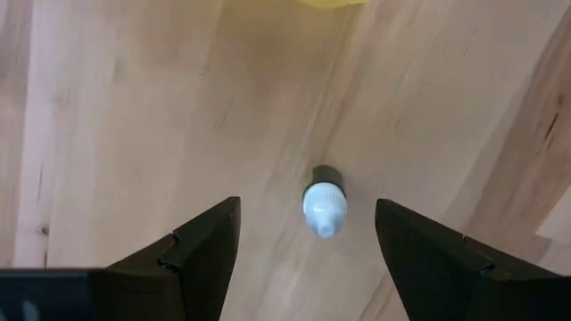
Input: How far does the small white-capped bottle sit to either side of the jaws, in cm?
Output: 0.4 cm to the right
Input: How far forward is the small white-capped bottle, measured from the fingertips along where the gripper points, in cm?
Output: 0.5 cm
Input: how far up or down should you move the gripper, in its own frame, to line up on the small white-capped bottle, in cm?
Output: 0.5 cm up
